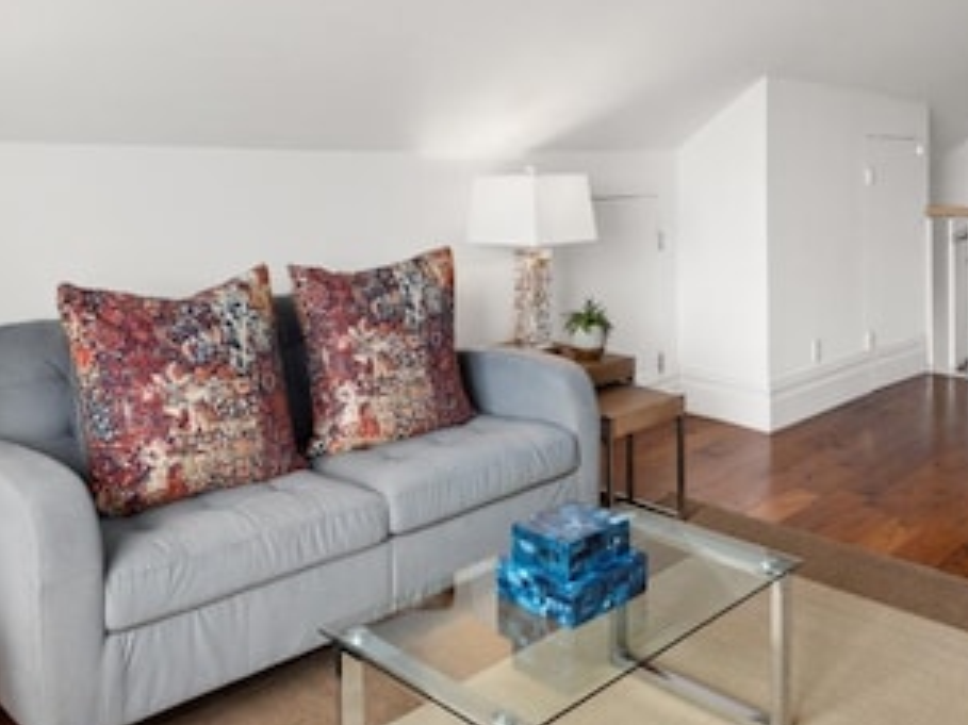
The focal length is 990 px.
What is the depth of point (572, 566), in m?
1.983
